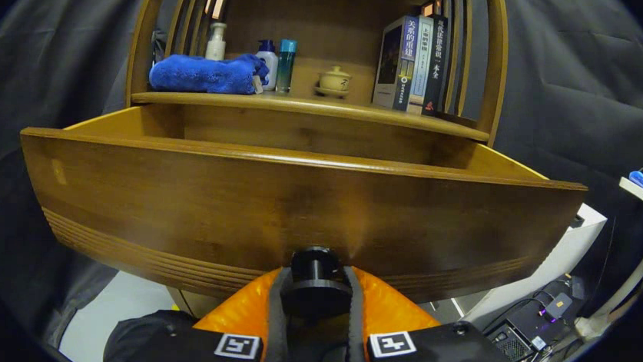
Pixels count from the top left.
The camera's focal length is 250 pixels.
(1) Is the surface at column 160, row 96 nearer the camera than the drawer seen at column 297, row 190, or is it the reverse?
Solution: The drawer seen at column 297, row 190
(2) Which is at less depth: the surface at column 475, row 210 or the surface at column 260, row 106?
Solution: The surface at column 475, row 210
(3) Need the camera-distance difference: the surface at column 289, row 118 minus the surface at column 462, row 257.
Solution: 0.247 m
(4) Estimate the true distance between the drawer seen at column 297, row 190 and the surface at column 462, row 257.
Solution: 0.138 m
